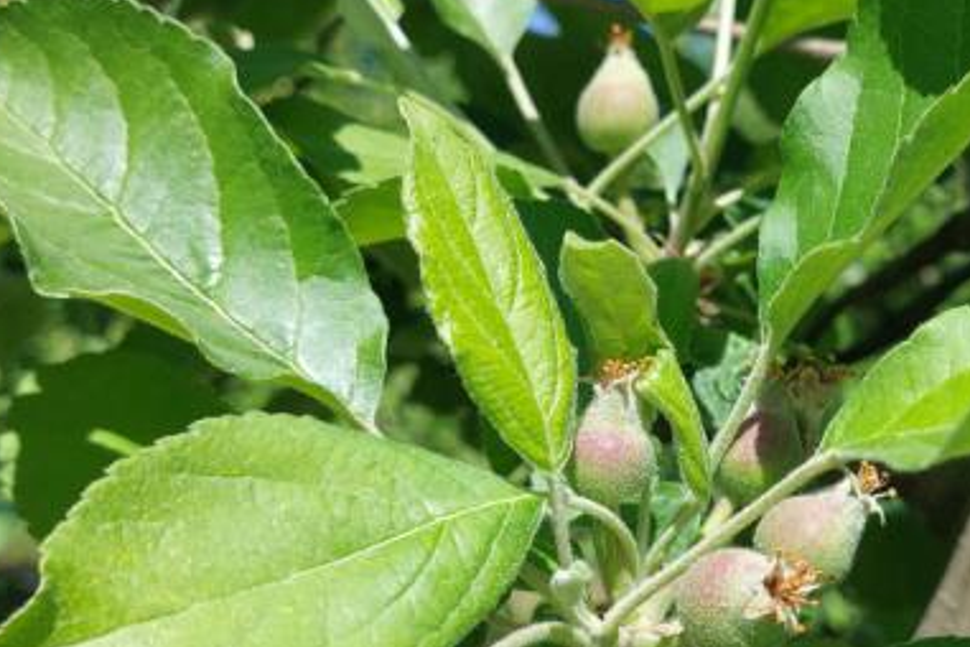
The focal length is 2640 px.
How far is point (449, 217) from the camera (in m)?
0.305
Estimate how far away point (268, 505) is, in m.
0.299
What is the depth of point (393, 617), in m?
0.299
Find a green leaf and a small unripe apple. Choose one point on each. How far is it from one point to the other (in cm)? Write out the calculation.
Green leaf: pixel (245, 579), depth: about 29.5 cm
Small unripe apple: pixel (742, 604), depth: about 31.2 cm
Difference in the image plane: about 5.6 cm
Depth difference = 31.2 - 29.5 = 1.7 cm
Distance = sqrt(difference in the image plane^2 + depth difference^2) = sqrt(5.6^2 + 1.7^2) = 5.9 cm
